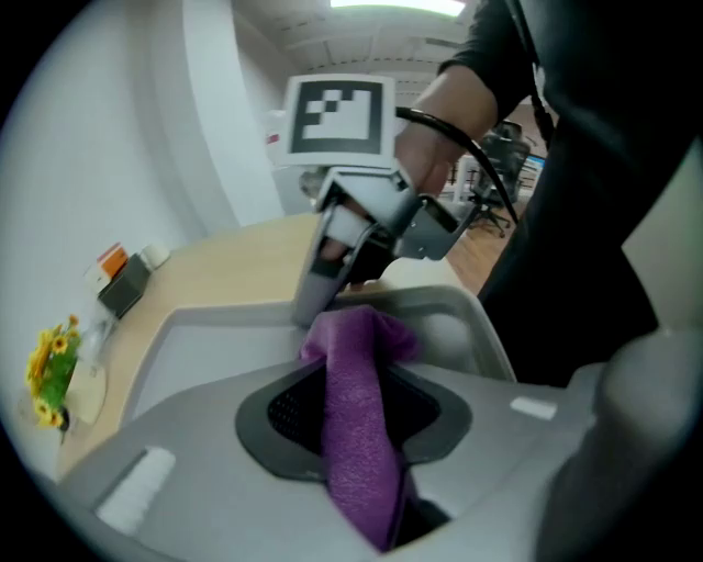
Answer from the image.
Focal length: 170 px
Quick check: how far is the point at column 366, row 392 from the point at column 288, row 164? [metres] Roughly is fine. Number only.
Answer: 0.13
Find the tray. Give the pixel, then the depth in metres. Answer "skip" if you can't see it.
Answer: column 210, row 341, 0.15 meters
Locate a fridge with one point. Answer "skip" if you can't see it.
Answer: skip
